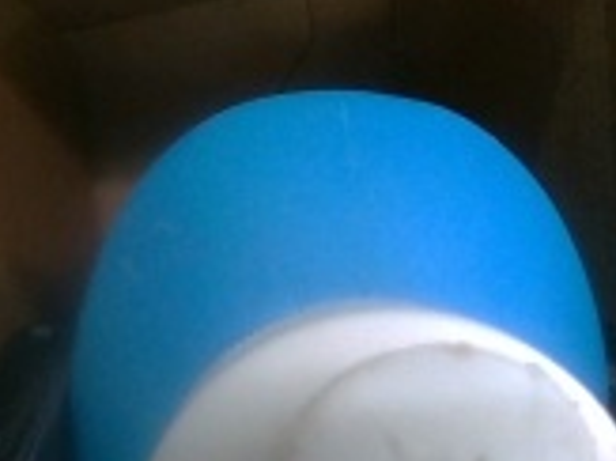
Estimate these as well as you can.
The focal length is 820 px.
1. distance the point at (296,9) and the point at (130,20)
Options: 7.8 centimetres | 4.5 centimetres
4.5 centimetres
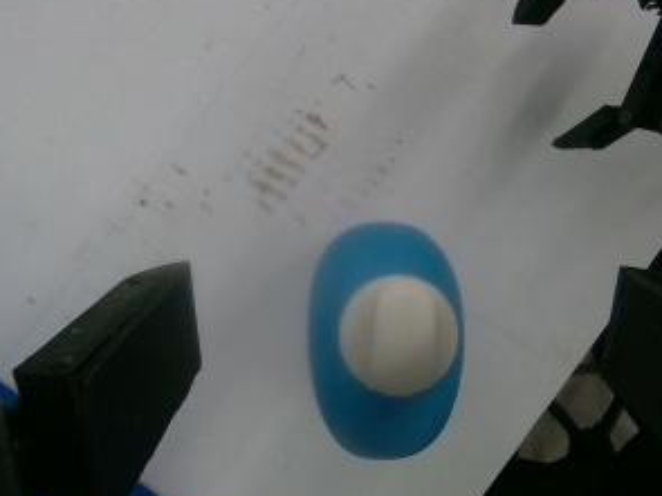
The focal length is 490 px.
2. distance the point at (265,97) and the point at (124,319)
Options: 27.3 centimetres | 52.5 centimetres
27.3 centimetres
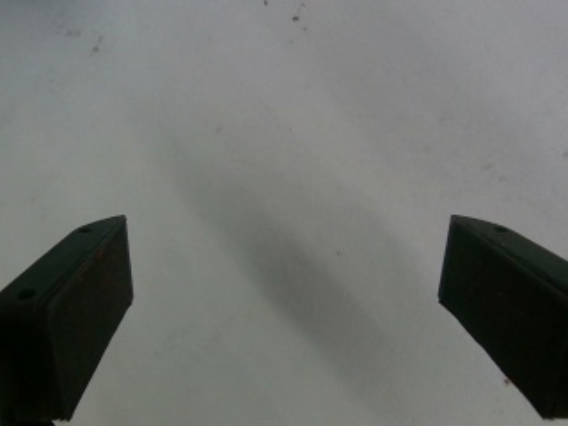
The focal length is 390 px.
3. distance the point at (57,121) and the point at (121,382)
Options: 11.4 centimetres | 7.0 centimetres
11.4 centimetres
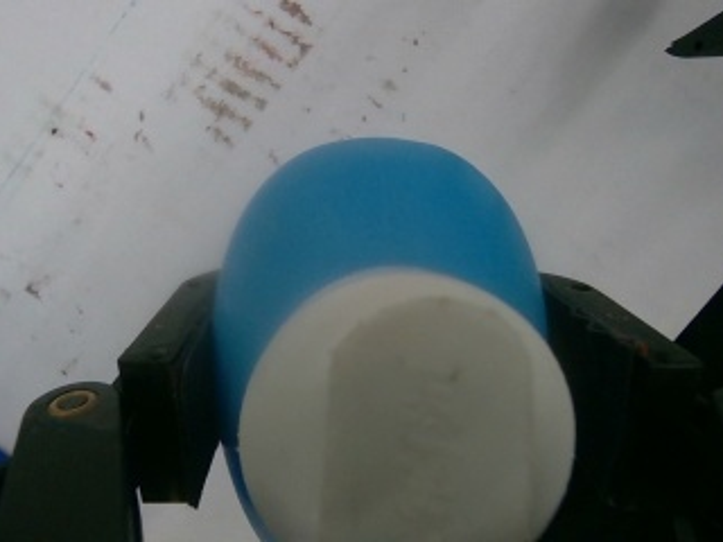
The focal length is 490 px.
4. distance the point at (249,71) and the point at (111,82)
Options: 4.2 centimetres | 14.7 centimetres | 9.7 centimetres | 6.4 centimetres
6.4 centimetres
